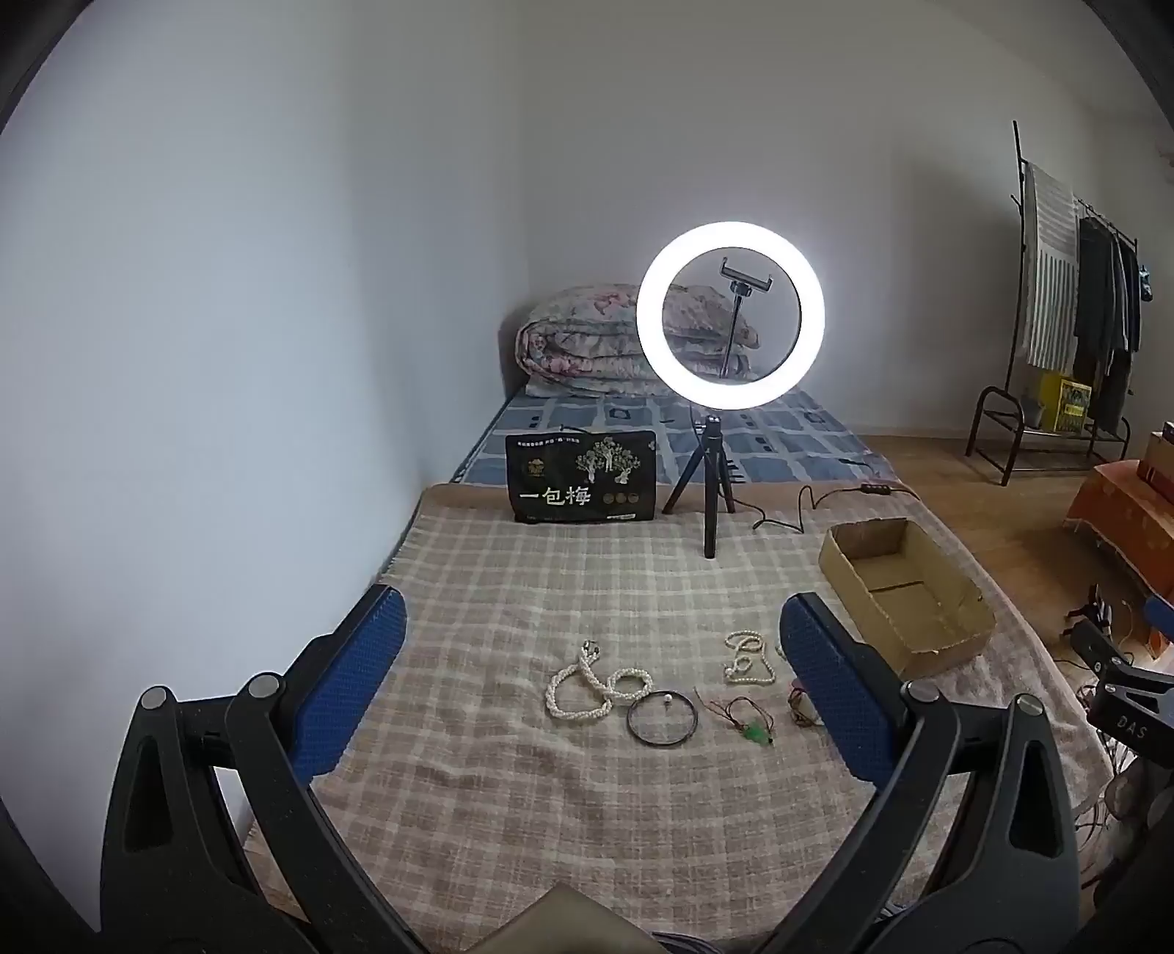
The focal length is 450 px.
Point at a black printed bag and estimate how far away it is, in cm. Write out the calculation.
Pixel: (580, 477)
Endpoints: (505, 476), (656, 476)
Apparent size = 656 - 505 = 151 px
Real size ~ 23.7 cm
Distance = focal length * real size / apparent size = 450 * 23.7 / 151 = 70.6 cm
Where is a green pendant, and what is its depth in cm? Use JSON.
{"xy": [745, 723], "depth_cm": 37.9}
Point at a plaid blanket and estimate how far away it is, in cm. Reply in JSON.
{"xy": [514, 771], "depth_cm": 34.2}
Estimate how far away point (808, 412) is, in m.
1.26
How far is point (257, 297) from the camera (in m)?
0.34
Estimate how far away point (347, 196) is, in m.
0.47
